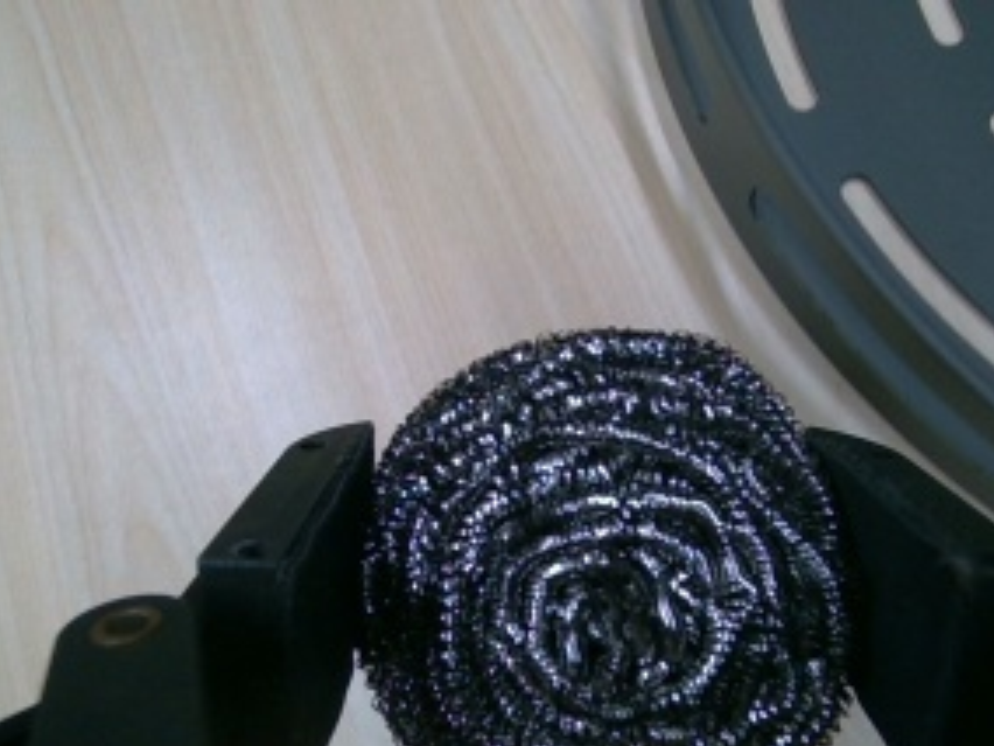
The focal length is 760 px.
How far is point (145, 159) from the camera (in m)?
0.204
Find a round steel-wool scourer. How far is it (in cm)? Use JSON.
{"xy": [607, 642], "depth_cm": 6.8}
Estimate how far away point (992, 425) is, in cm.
14.3
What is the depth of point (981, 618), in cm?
6.2
